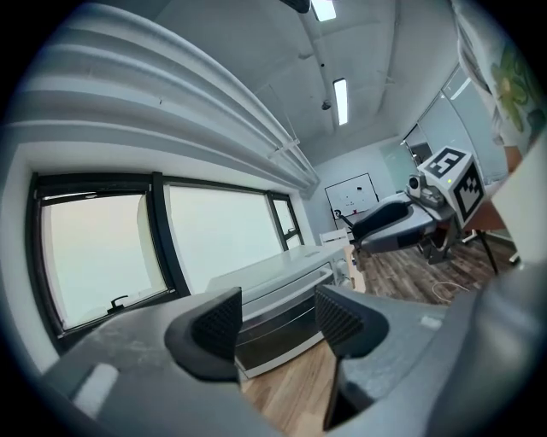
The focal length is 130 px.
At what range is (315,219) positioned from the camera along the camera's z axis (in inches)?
126.28

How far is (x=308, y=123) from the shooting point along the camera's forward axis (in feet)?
7.881

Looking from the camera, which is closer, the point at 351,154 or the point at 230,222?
the point at 230,222

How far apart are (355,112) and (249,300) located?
12.289 ft

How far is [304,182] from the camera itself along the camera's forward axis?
2.916 metres

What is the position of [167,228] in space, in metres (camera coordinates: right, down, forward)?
(-0.796, 0.052, 0.782)

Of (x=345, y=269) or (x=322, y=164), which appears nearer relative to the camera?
(x=345, y=269)

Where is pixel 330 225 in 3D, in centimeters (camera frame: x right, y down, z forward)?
(134.2, 11.2, 305.3)

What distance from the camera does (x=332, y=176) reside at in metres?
2.976

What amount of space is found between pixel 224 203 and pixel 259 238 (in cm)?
68.0

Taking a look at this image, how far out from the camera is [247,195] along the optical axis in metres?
1.828

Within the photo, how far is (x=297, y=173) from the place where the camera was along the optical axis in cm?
241.8

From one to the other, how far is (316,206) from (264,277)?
3.097m

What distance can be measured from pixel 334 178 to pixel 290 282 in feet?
10.665

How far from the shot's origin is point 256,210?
1915mm

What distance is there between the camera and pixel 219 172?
116.1cm

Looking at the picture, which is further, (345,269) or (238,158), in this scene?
(238,158)

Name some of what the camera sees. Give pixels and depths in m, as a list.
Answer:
- oven (274, 294): 0.274 m
